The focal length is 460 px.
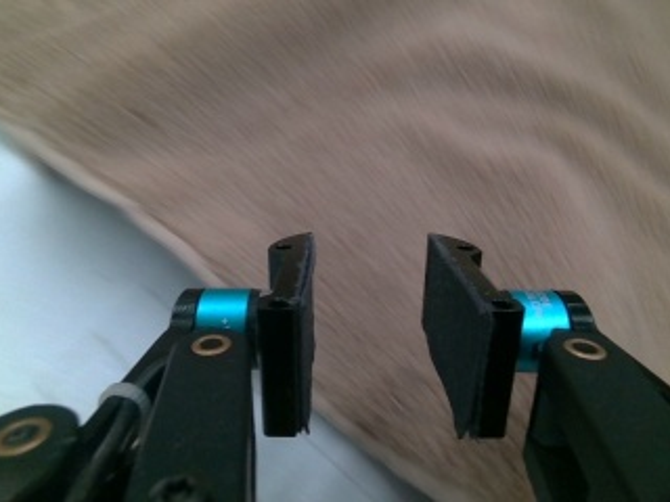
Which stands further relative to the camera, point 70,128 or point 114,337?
point 70,128

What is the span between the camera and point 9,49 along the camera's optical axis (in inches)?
7.45

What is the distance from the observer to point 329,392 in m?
0.130

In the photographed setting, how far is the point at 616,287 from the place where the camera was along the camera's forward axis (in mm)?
153

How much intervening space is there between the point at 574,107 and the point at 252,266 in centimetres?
15.3

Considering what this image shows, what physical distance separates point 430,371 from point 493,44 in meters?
0.156

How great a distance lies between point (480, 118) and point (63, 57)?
6.93 inches

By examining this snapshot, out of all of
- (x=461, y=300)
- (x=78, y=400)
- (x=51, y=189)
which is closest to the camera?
(x=461, y=300)

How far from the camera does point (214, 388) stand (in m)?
0.061

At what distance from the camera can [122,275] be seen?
14.3 centimetres

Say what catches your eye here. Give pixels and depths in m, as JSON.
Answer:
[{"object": "brown towel", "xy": [470, 126], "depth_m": 0.185}]

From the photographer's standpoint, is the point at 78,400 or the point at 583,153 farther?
the point at 583,153

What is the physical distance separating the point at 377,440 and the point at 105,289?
0.307 feet

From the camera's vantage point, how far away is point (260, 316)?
0.239 feet

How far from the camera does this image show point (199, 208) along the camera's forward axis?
0.157 meters

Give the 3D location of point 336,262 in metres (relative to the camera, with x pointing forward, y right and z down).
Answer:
(0.150, 0.000, 0.004)

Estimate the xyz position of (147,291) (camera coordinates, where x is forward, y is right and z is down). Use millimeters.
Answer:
(141, -59, 13)

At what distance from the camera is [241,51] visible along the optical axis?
0.194 m
